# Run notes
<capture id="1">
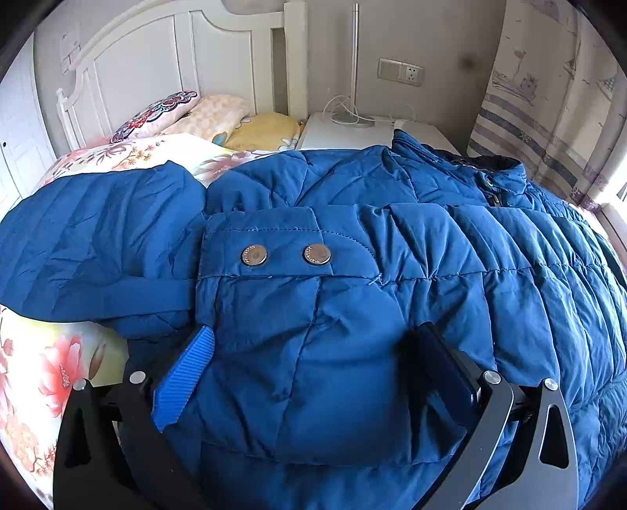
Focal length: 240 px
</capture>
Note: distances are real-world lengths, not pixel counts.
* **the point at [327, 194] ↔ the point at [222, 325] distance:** 13 centimeters
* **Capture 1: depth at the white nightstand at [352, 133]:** 68 centimeters
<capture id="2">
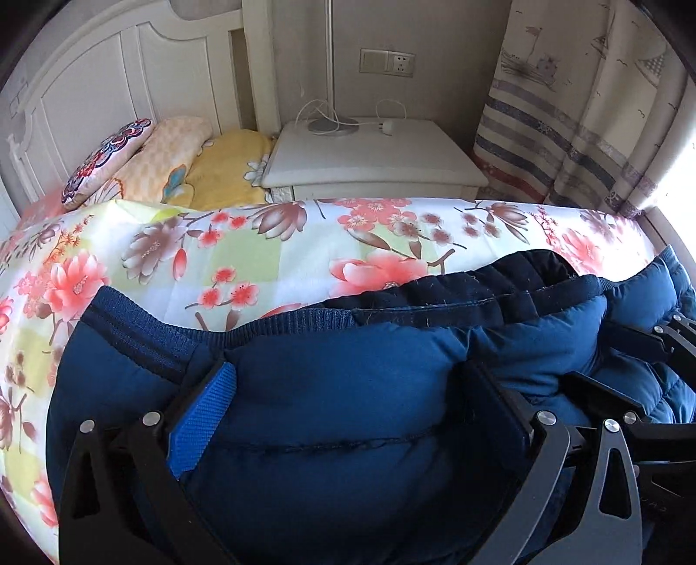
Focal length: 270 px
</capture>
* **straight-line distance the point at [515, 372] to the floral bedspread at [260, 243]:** 19 centimeters
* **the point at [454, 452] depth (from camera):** 8 centimeters
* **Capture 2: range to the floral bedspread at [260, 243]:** 20 centimeters
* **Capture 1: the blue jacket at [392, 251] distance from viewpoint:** 12 centimeters
